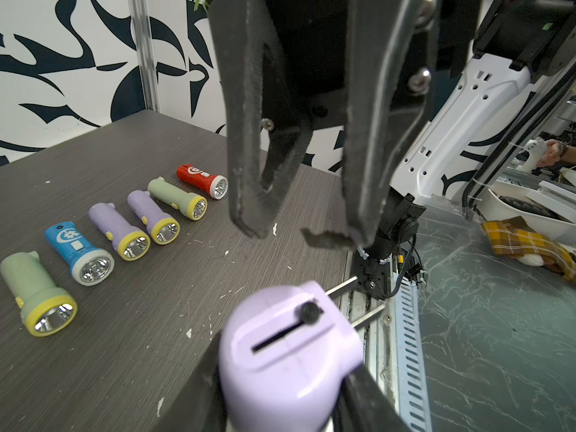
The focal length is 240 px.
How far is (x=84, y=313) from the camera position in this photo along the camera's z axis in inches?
12.27

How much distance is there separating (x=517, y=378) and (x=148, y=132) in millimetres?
916

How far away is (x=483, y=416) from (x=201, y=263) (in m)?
0.441

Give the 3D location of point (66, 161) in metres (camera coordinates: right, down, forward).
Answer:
(-0.496, -0.114, 0.509)

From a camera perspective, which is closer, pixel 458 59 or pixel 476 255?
pixel 458 59

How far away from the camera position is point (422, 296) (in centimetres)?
45.6

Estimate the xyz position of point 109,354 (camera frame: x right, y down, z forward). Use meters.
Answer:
(-0.218, 0.157, 0.287)

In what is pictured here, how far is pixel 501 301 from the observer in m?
0.485

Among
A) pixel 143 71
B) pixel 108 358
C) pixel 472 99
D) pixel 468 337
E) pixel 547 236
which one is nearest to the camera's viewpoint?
pixel 108 358

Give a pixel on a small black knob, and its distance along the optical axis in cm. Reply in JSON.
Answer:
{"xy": [311, 310], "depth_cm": 7.2}

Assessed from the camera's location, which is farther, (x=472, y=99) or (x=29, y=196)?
(x=29, y=196)

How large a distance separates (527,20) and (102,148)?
799 millimetres

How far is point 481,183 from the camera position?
2.158 feet

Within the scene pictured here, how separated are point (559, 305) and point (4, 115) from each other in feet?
3.853

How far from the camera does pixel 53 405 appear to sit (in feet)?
0.806

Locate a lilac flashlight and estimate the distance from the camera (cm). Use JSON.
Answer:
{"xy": [290, 359], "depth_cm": 6.2}

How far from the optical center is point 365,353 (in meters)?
0.363

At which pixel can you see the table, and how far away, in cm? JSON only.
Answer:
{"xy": [148, 157], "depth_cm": 58.5}

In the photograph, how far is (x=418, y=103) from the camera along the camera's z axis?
0.092 meters

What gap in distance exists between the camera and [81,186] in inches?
18.37
